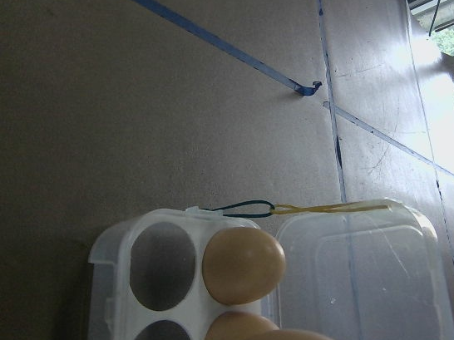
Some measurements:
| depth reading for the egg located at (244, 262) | 0.21 meters |
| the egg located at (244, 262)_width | 0.05 meters |
